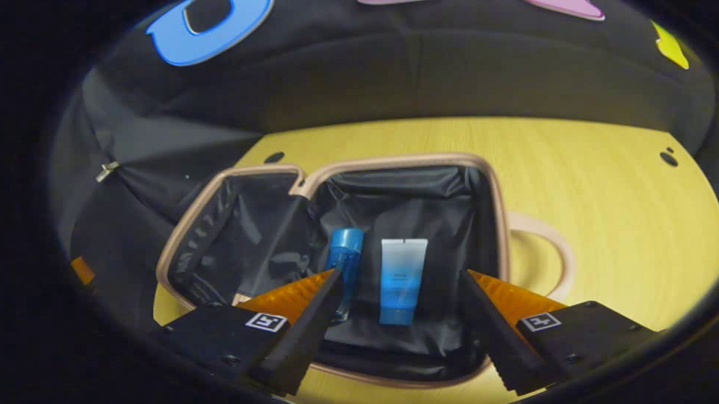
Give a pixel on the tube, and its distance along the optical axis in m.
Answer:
(402, 280), 0.212 m

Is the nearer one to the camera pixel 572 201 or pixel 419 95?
pixel 572 201

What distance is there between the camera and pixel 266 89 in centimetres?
39.5

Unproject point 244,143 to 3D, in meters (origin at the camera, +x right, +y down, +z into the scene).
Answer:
(-0.367, -0.200, 0.601)

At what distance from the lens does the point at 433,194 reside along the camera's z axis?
0.823 feet

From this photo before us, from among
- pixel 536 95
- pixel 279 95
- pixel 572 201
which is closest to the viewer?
pixel 572 201

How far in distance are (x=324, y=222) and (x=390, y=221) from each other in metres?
0.084

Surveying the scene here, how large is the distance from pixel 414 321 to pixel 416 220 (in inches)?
5.05

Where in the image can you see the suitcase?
[394, 204]

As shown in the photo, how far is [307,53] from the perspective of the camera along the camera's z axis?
0.296 metres

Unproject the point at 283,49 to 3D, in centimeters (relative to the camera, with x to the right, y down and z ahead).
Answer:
(-15.6, -30.7, 28.5)

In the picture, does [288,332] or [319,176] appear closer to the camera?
[288,332]

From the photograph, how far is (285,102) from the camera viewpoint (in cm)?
43.6

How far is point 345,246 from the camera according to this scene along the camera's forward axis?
9.61 inches

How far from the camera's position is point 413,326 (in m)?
0.178

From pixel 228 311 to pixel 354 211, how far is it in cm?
22.3

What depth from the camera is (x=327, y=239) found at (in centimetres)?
26.9

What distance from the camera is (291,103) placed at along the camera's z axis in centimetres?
43.7

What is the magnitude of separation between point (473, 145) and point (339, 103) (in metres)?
0.282
